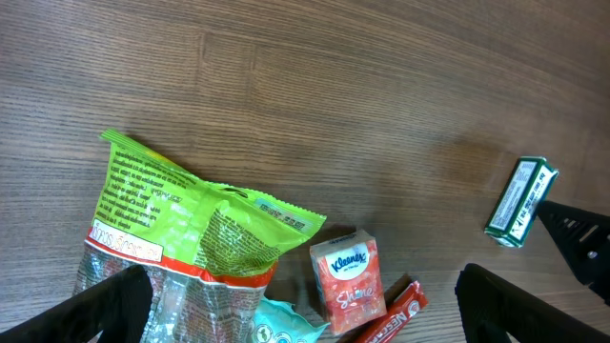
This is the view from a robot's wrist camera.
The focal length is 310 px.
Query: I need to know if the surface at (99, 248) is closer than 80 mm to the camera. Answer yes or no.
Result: no
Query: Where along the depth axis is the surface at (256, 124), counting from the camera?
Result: It's 235 mm away.
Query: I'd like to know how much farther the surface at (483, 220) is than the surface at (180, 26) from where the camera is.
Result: By about 132 mm.
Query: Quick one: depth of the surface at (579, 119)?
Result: Looks like 385 mm.
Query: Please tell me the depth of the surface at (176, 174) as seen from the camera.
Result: Close to 192 mm.
